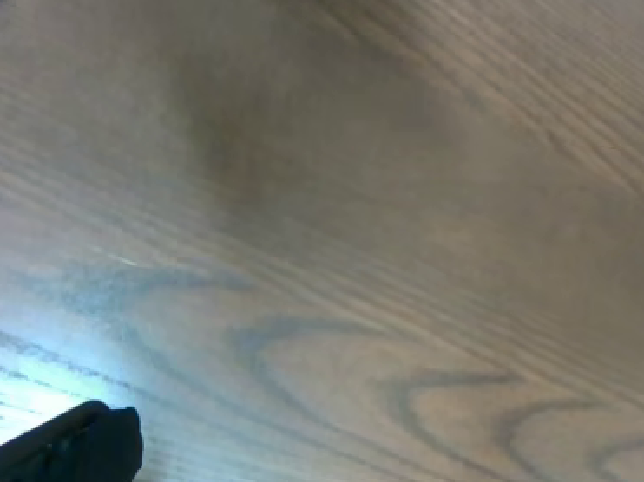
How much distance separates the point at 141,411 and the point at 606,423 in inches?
13.99

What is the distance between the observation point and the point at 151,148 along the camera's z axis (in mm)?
355

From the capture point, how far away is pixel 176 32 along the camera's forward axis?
360 millimetres

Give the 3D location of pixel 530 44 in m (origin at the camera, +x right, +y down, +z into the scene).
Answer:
(0.166, -0.157, 0.427)

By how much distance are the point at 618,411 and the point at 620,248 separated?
0.137 m

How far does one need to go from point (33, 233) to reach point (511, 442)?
35.0 cm

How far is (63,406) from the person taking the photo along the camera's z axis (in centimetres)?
34.1

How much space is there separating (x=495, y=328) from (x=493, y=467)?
0.105m

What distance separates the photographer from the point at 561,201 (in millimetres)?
431

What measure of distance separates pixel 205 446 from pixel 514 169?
0.291 metres

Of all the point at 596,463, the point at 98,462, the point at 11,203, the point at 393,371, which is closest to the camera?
the point at 98,462

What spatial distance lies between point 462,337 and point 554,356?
0.282 ft

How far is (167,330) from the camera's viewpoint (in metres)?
0.355

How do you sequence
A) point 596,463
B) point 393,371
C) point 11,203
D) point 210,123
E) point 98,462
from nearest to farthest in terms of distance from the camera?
point 98,462
point 11,203
point 210,123
point 393,371
point 596,463

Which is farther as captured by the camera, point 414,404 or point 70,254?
point 414,404

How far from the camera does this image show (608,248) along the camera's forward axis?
1.451ft

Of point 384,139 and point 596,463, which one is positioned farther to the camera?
point 596,463

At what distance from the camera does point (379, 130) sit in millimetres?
393

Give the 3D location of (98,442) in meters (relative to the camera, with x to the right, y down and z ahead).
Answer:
(-0.035, 0.032, 0.095)

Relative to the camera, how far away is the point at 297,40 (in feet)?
1.245

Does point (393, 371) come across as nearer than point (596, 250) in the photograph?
Yes

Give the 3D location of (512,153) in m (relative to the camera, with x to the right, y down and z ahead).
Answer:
(0.148, -0.068, 0.420)

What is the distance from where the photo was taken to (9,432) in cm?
33.5
